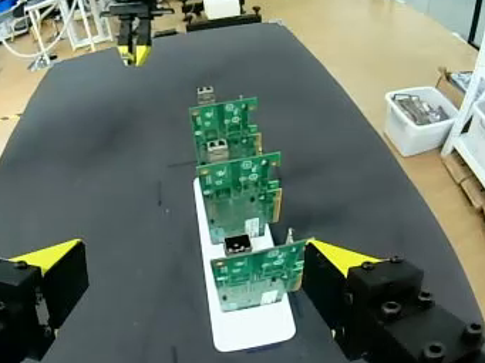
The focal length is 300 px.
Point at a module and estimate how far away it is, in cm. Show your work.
Location: (242, 188)
Opposite edges: (205, 205), (280, 191)
Span in pixels = sqrt((280 - 205)^2 + (205 - 191)^2) = 76 px
Actual span ≈ 6.5 cm
Distance from the camera = focal length * actual span / span in pixels = 300 * 6.5 / 76 = 25.7 cm
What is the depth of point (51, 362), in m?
0.228
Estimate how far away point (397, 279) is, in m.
0.060
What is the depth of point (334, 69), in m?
1.979
